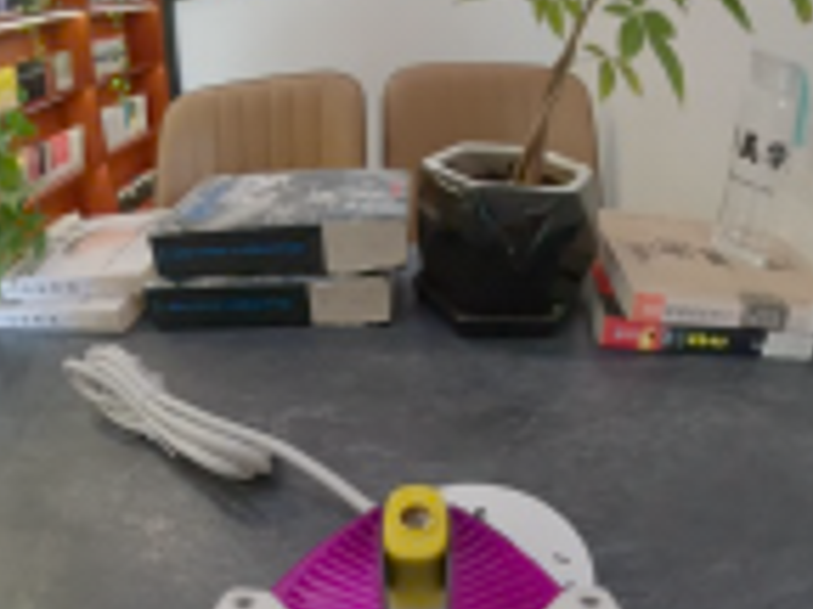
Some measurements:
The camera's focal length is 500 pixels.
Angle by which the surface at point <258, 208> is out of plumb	88°
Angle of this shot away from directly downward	58°
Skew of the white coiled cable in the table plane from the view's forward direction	64°
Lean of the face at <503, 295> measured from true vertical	8°
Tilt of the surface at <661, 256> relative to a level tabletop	2°
